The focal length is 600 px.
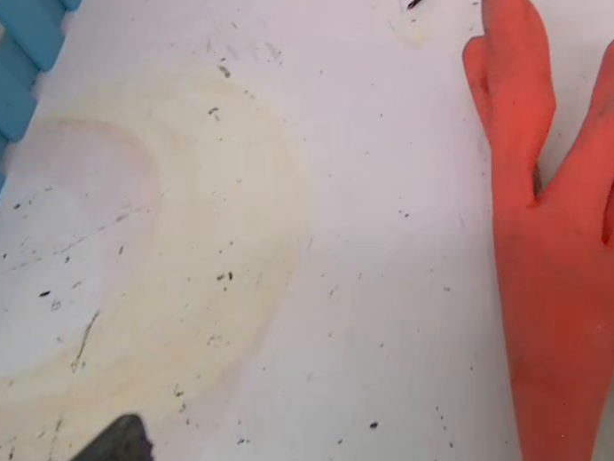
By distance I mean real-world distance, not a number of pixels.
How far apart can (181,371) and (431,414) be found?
0.086m

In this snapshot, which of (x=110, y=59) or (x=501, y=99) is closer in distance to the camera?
(x=501, y=99)

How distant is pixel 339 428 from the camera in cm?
20.5

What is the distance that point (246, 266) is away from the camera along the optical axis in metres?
0.239

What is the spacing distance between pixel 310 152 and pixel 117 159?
0.083 metres

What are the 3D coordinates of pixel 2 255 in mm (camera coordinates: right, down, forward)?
(-113, 5, 266)

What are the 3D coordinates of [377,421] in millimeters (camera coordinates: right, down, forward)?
(24, 55, 203)

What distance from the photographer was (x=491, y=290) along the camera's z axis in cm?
21.1

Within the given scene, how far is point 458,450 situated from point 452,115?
0.121 metres

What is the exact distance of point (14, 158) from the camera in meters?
0.288

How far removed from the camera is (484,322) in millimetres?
207

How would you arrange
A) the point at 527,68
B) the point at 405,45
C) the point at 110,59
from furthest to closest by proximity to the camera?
the point at 110,59, the point at 405,45, the point at 527,68

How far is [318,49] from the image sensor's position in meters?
0.282

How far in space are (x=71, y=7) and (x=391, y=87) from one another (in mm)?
176

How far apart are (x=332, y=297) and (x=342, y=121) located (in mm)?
74

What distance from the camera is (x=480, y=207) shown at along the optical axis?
0.225 metres

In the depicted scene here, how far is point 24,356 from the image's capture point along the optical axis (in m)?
0.244

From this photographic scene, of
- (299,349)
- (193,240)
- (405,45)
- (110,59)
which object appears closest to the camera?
(299,349)

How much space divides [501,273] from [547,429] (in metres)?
0.048

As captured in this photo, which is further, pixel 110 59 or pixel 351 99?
pixel 110 59

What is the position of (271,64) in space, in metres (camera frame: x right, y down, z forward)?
(-0.016, -0.074, 0.283)

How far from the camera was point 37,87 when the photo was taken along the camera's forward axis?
307 mm

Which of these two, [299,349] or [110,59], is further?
[110,59]
